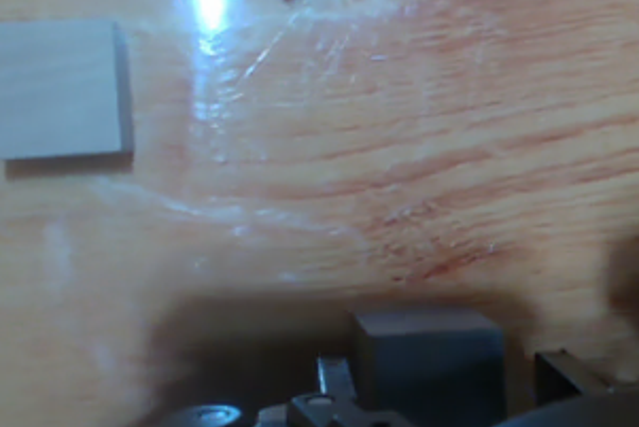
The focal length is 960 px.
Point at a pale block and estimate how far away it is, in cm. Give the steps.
Position in the image: (49, 64)
Edges: (49, 23), (56, 156)
Size in pixels = √((56 − 49)² + (156 − 23)²) = 133 px
True size ≈ 2.8 cm
Distance from the camera = focal length × true size / size in pixels = 960 × 2.8 / 133 = 20.2 cm
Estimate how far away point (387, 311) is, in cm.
23.3
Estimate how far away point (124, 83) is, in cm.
22.0
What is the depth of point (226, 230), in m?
0.237
